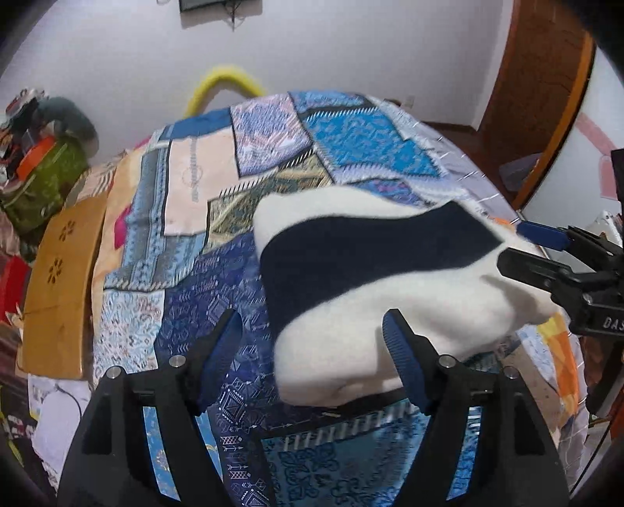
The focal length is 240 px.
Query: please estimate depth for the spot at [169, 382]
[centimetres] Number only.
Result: 6.1
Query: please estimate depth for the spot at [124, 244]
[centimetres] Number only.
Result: 35.7
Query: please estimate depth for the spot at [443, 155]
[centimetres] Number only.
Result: 52.4
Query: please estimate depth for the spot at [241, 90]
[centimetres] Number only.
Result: 109.0
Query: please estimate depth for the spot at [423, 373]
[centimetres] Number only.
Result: 6.8
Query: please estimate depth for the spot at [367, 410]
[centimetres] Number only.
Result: 16.1
